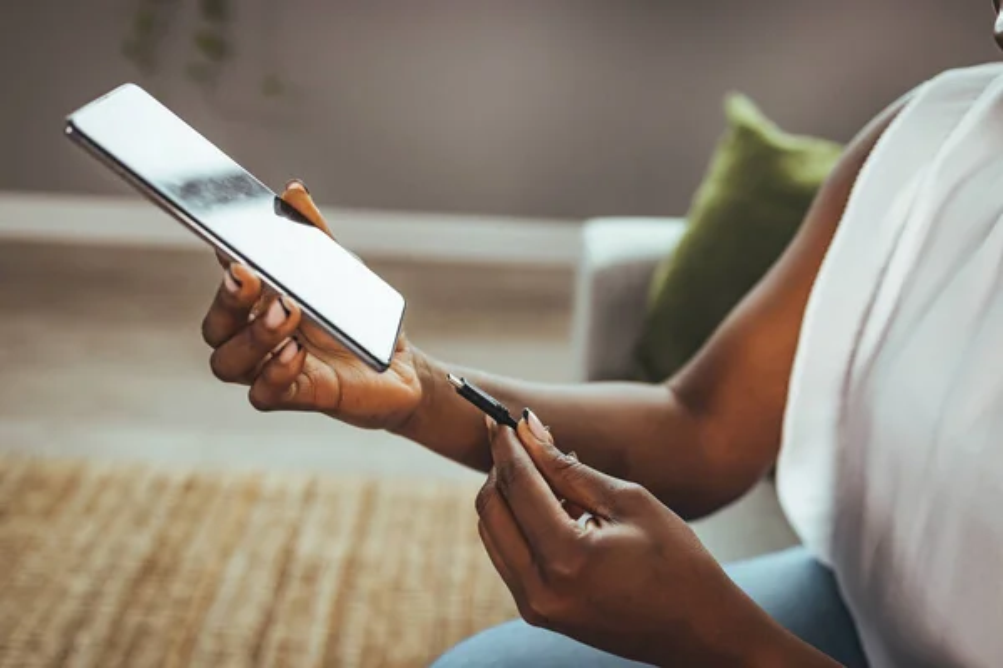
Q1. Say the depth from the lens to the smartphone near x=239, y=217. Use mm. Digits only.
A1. 685

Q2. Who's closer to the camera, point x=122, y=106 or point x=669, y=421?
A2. point x=122, y=106

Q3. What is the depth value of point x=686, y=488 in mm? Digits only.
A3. 810

